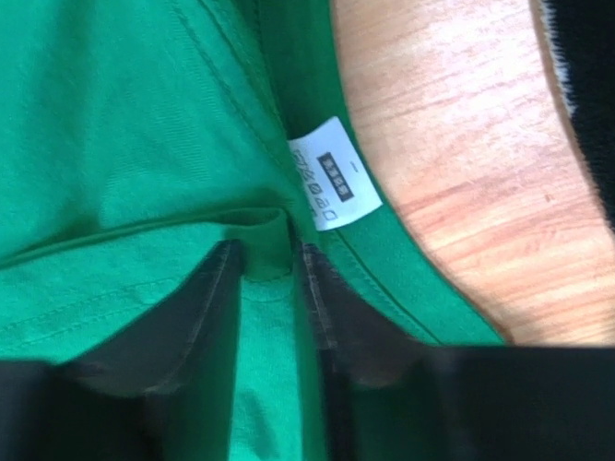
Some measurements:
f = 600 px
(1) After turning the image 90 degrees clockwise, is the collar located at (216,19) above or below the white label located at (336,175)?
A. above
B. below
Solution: A
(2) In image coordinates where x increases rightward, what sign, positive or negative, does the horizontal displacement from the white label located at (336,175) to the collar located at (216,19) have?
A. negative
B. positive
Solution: A
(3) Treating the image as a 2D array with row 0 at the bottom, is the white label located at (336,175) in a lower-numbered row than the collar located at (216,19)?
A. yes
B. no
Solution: A
